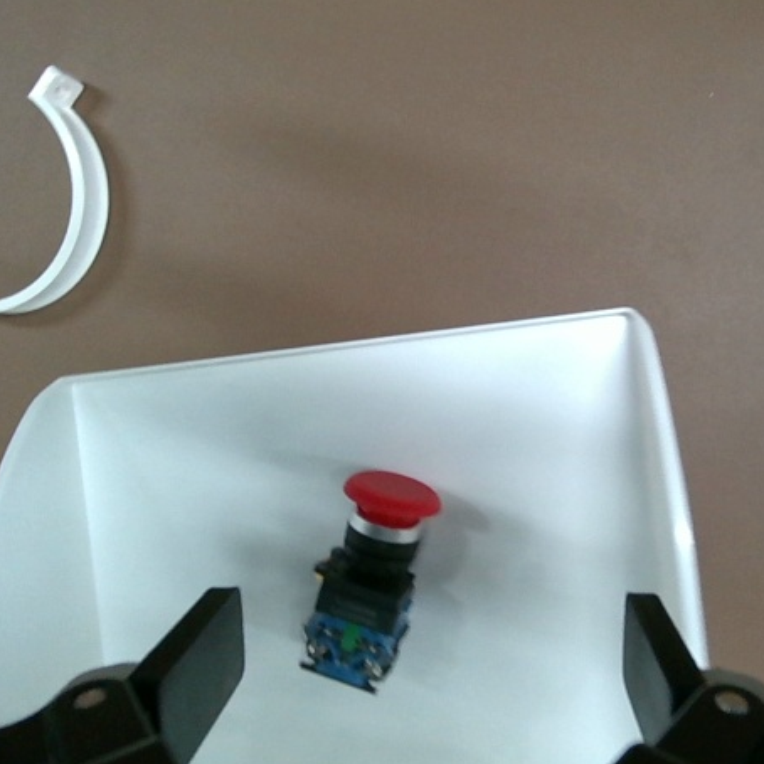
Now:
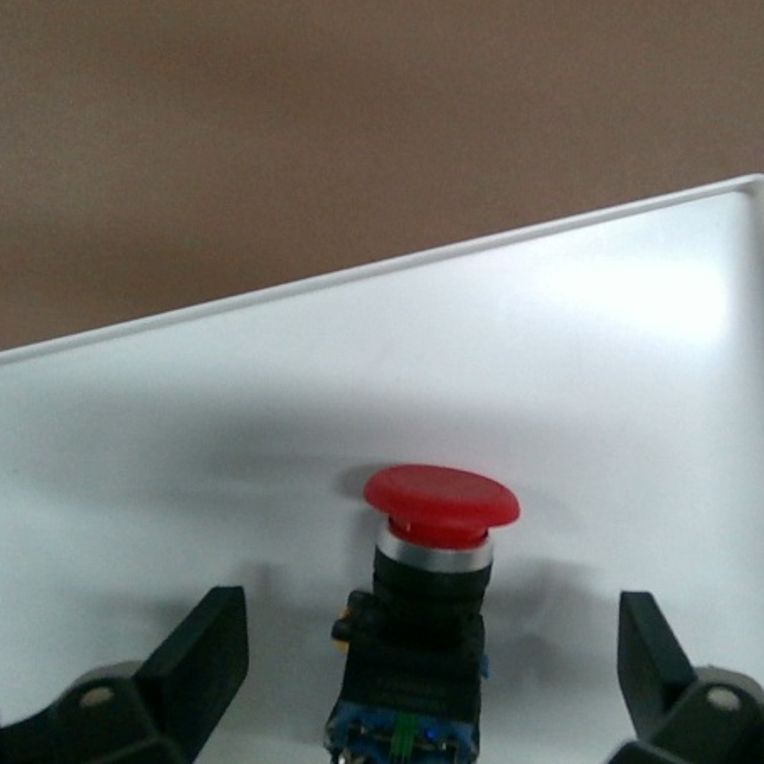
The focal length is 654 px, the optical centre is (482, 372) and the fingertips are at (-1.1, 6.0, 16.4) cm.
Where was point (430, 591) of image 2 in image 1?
[377, 552]
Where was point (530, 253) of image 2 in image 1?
[481, 341]
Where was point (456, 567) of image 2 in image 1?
[396, 540]
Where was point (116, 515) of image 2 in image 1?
[198, 477]
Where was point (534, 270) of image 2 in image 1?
[481, 353]
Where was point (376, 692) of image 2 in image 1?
[336, 608]
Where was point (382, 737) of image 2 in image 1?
[337, 637]
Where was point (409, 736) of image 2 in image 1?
[353, 638]
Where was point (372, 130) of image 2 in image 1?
[414, 208]
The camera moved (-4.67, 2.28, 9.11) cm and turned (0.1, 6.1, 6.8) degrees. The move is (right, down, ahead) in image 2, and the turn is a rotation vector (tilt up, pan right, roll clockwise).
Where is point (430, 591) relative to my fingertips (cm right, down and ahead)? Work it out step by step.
Match in image 1: (377, 552)
Lens distortion: small
Corrected for the turn = (377, 552) rotated by (-0.1, -6.1, -6.8) degrees = (327, 573)
Shift in x = 327 − 430 = -103 px
Pixels from centre = 327 − 482 = -155 px
Depth = (focal length × move right − pixels from centre × move ahead) ÷ shift = (654 × (-4.67) − (-155) × 9.11) ÷ (-103) = (-3054.18 − (-1412.05)) ÷ (-103) = -1642.13 ÷ (-103) = 15.9 cm
Right of the camera = (x − centre x) × depth ÷ focal length = (430 − 482) × 15.9 ÷ 654 = -1.3 cm
Down from the camera = (y − centre y) × depth ÷ focal length = (591 − 372) × 15.9 ÷ 654 = 5.3 cm
Offset = (right, down, depth) − fingertips = (-1.3, 5.3, 15.9) − (-1.1, 6.0, 16.4) = (-0.2, -0.7, -0.5) cm
Between the fingers? yes
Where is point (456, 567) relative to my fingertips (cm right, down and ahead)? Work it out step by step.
Match in image 1: (396, 540)
Lens distortion: small
Corrected for the turn = (396, 540) rotated by (-0.1, -6.1, -6.8) degrees = (345, 558)
Shift in x = 345 − 456 = -111 px
Pixels from centre = 345 − 482 = -137 px
Depth = (focal length × move right − pixels from centre × move ahead) ÷ shift = (654 × (-4.67) − (-137) × 9.11) ÷ (-111) = (-3054.18 − (-1248.07)) ÷ (-111) = -1806.11 ÷ (-111) = 16.3 cm
Right of the camera = (x − centre x) × depth ÷ focal length = (456 − 482) × 16.3 ÷ 654 = -0.6 cm
Down from the camera = (y − centre y) × depth ÷ focal length = (567 − 372) × 16.3 ÷ 654 = 4.9 cm
Offset = (right, down, depth) − fingertips = (-0.6, 4.9, 16.3) − (-1.1, 6.0, 16.4) = (0.5, -1.1, -0.1) cm
Between the fingers? maybe
